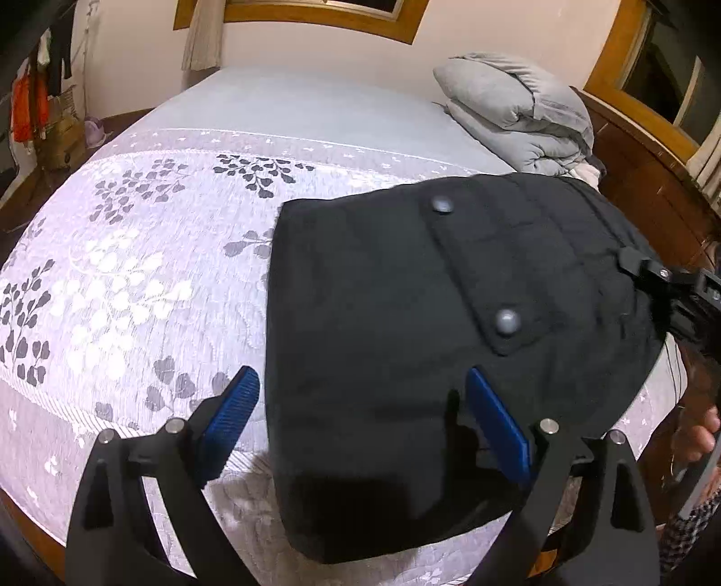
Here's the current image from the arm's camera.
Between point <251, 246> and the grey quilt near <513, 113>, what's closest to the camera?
Should be point <251, 246>.

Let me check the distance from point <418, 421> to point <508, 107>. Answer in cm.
I'd say 108.4 cm.

